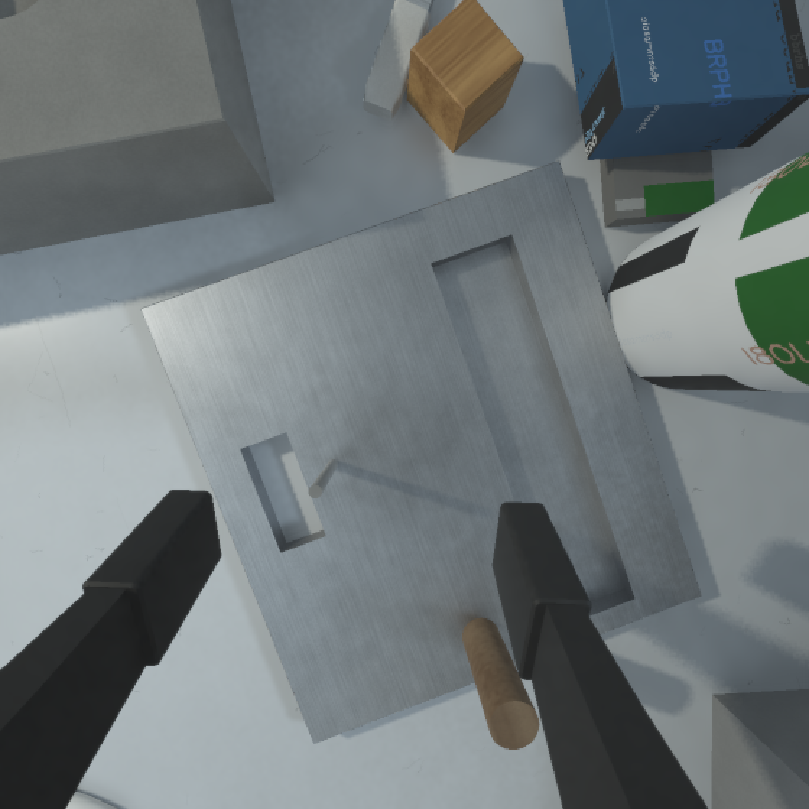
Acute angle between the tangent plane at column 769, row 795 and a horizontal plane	90 degrees
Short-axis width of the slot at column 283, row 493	2 centimeters
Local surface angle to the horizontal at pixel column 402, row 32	0 degrees
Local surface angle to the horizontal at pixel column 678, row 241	89 degrees
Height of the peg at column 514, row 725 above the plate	5 centimeters
